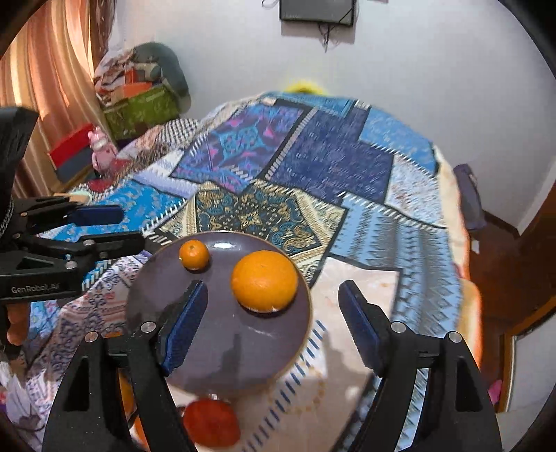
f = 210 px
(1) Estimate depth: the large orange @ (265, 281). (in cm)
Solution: Around 19.0 centimeters.
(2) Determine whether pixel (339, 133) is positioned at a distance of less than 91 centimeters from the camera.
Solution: Yes.
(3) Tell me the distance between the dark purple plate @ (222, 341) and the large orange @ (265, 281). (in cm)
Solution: Around 7.4 centimeters.
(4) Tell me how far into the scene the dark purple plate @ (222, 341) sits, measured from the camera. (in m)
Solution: Around 0.184 meters.
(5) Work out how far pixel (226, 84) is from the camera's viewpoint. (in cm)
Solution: Around 117.1 centimeters.
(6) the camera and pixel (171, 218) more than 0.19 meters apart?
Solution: Yes.
